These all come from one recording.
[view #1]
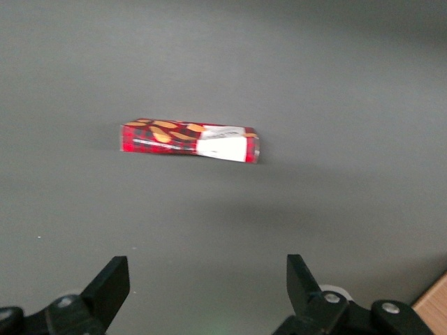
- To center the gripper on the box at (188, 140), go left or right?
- left
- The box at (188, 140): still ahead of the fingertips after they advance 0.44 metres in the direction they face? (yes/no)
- no
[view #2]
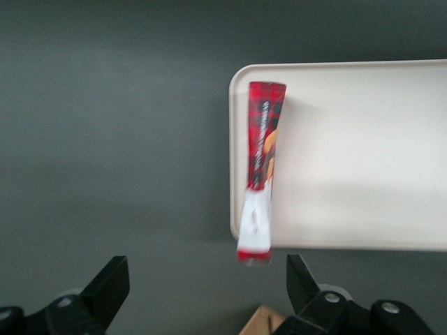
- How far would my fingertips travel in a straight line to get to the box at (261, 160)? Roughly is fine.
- 0.15 metres
